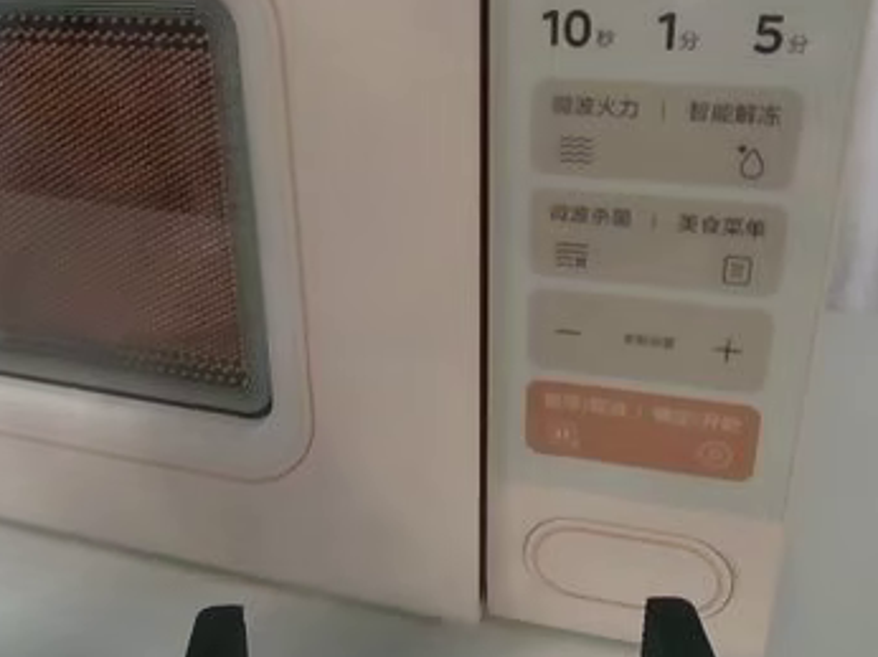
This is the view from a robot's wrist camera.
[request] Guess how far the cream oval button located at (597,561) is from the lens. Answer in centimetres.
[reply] ~28.1 cm
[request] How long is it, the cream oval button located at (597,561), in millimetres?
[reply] ~56 mm
